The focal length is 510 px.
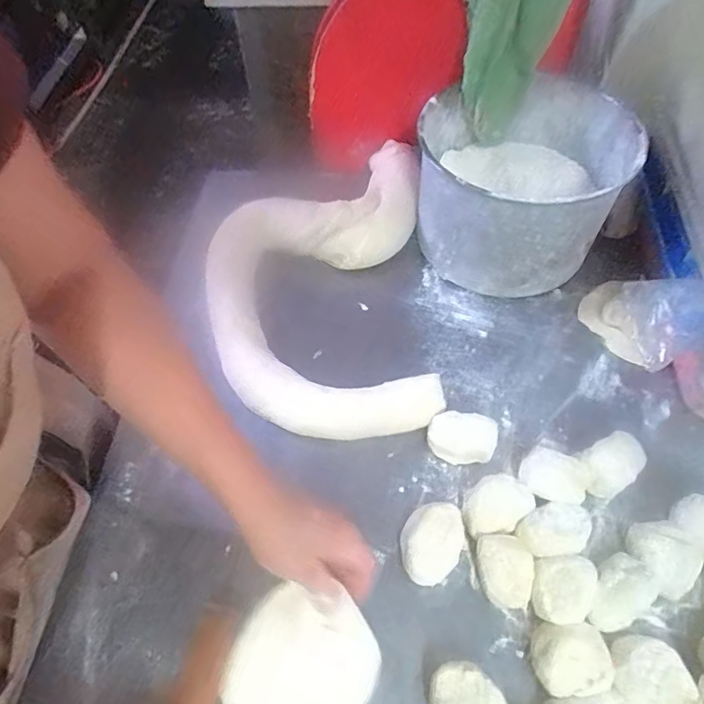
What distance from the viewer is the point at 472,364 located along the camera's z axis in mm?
532

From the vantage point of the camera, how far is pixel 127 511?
0.460 m

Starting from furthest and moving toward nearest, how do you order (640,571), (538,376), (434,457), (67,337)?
(538,376), (434,457), (640,571), (67,337)

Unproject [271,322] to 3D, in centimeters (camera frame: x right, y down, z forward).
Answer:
(-8.9, -3.2, 55.8)

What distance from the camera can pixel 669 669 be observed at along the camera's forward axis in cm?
36.2

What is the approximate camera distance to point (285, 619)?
15.46 inches

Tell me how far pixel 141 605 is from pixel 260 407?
0.636 feet

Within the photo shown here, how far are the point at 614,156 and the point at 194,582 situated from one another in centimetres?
57.3

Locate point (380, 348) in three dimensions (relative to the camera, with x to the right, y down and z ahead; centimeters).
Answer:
(3.1, -0.4, 54.9)

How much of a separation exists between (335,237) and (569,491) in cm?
35.4

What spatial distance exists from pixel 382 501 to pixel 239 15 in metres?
1.081

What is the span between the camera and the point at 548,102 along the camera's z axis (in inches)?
22.79

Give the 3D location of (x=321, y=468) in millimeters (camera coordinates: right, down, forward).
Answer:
(-29, 109, 475)

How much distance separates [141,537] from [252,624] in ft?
0.423

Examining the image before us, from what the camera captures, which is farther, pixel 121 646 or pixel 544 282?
pixel 544 282

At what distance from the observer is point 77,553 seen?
17.29 inches

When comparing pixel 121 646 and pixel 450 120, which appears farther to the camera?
pixel 450 120

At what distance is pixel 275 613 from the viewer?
396 millimetres

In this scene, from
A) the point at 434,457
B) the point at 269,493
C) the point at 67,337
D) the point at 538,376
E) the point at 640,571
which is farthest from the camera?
the point at 538,376

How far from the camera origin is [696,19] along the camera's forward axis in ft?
1.778

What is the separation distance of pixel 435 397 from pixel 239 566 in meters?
0.228

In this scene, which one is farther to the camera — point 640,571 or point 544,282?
point 544,282

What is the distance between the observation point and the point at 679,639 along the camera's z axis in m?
0.389
